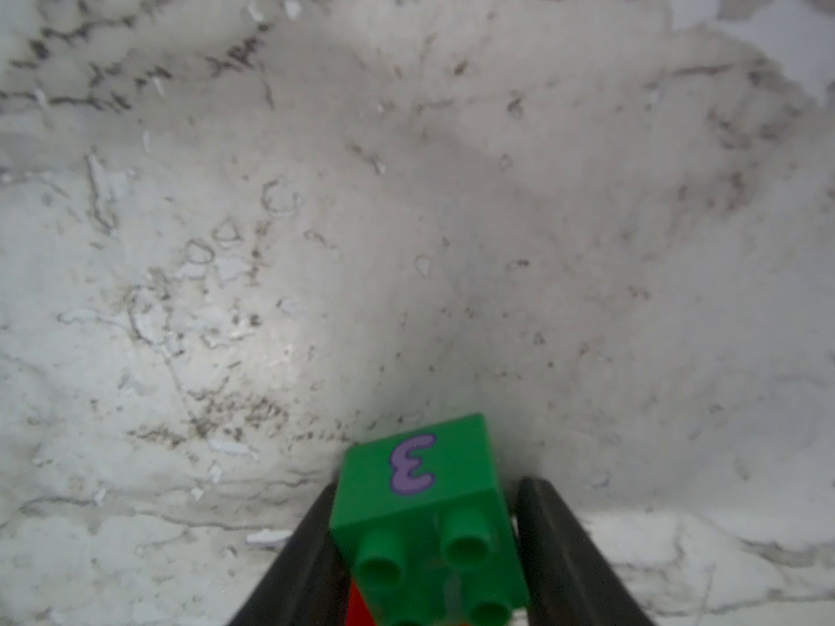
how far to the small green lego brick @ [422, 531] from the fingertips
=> 1.9 cm.
